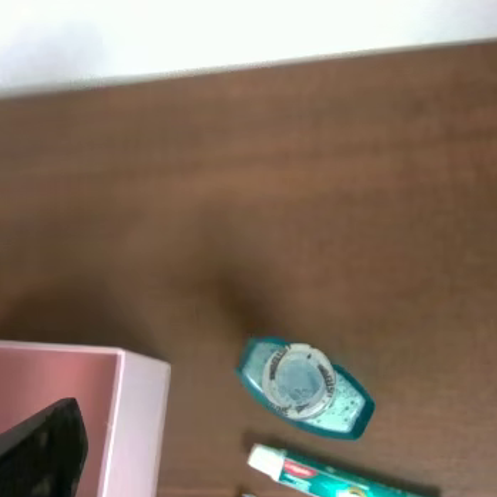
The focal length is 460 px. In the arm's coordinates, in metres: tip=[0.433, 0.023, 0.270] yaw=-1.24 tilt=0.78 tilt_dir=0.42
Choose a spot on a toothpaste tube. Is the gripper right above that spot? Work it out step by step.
Toothpaste tube: at (339, 489)
Where the gripper would land: (304, 423)
Offset right in the picture ≈ 0.017 m
Offset up in the picture ≈ -0.044 m
Picture right, in the arm's axes = (cos(yaw), sin(yaw)) = (cos(-1.24), sin(-1.24)) = (0.325, -0.946)
Picture up, in the arm's axes = (-sin(yaw), cos(yaw)) = (0.946, 0.325)
Move = offset right × picture right + offset up × picture up = 0.017 × (0.325, -0.946) + (-0.044) × (0.946, 0.325) = (-0.036, -0.030) m
New position = tip + move = (0.433, 0.023) + (-0.036, -0.030) = (0.397, -0.007) m
Length of the move = √((-0.036)² + (-0.030)²) = 0.047 m
Lined up (within 0.02 m)? 0.047 ≥ 0.02, so no
